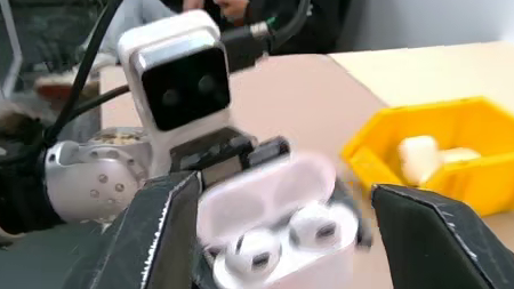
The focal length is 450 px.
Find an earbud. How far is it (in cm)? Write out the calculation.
Position in the image: (313, 226)
Opposite edges: (289, 226), (339, 226)
Span in pixels = 339 - 289 = 50 px
Real span ≈ 2.0 cm
Depth = focal length × real span / span in pixels = 450 × 2.0 / 50 = 18.0 cm
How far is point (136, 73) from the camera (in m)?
0.20
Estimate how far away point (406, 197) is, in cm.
8.7
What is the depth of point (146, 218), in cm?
7.1
